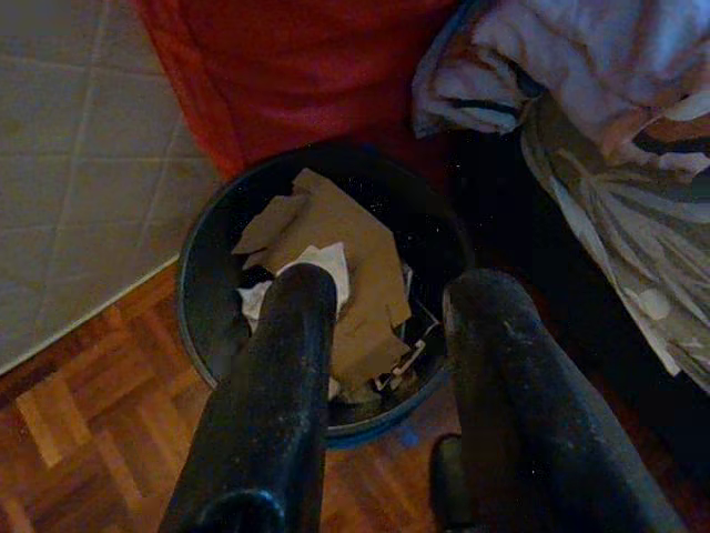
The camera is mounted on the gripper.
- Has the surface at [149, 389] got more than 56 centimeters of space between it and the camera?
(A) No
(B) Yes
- (B)
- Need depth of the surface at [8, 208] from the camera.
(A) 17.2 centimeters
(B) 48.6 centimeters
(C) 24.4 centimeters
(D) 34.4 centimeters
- (B)
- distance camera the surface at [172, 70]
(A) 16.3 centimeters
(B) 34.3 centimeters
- (B)
